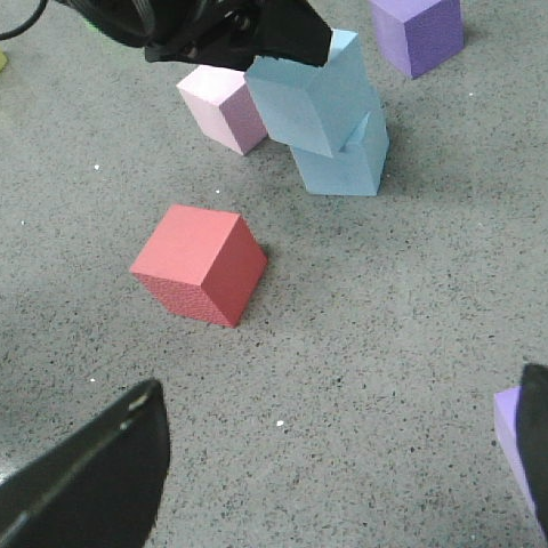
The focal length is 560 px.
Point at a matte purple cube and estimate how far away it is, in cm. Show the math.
Pixel: (420, 33)
Edges: (377, 38), (462, 38)
Size in pixels = 462 − 377 = 85 px
Physical size ≈ 8.0 cm
Depth = focal length × physical size ÷ size in pixels = 560 × 8.0 ÷ 85 = 52.7 cm
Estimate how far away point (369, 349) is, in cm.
38.1
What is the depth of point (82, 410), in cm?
40.8
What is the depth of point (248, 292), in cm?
42.6
